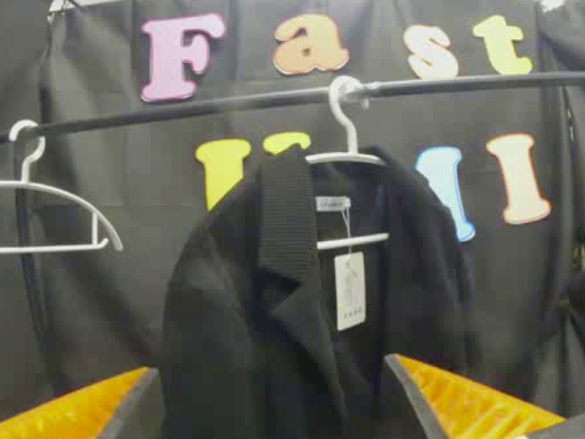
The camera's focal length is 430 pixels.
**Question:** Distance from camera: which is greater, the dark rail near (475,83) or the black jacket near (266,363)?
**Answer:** The dark rail.

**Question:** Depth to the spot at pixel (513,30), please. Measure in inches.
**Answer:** Somewhere near 45.1 inches.

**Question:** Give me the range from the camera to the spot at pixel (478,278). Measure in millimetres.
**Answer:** Maybe 1029 millimetres.

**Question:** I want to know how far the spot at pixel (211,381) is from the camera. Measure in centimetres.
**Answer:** That's 31.3 centimetres.

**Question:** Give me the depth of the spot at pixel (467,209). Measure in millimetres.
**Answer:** It's 1054 millimetres away.

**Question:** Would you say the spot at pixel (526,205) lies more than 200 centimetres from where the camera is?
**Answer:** No

